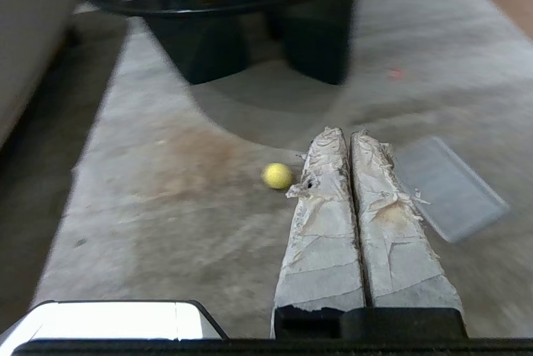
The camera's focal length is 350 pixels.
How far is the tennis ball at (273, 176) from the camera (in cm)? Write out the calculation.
True size: about 7.8 cm
Opposite edges: (262, 176), (292, 176)
Size in the image = 292 - 262 = 30 px
Depth = focal length * true size / size in the image = 350 * 7.8 / 30 = 91.0 cm
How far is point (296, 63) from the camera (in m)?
1.20
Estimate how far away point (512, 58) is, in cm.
118.6
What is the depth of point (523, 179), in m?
0.87
